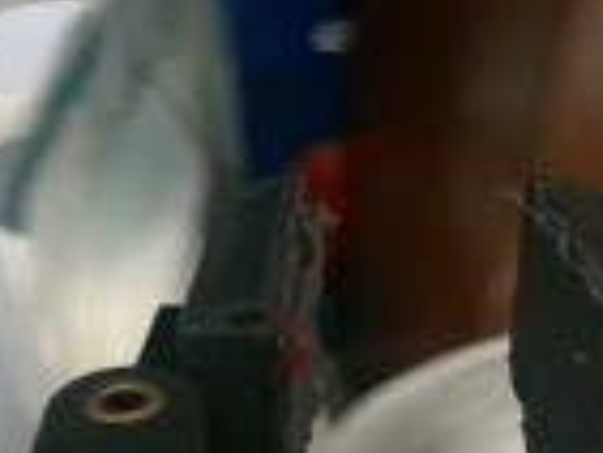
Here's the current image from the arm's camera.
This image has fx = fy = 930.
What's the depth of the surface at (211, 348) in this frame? 75mm
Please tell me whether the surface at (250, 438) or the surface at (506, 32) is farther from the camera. the surface at (506, 32)
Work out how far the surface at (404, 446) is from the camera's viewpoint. 182mm
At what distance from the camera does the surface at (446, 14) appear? 145mm
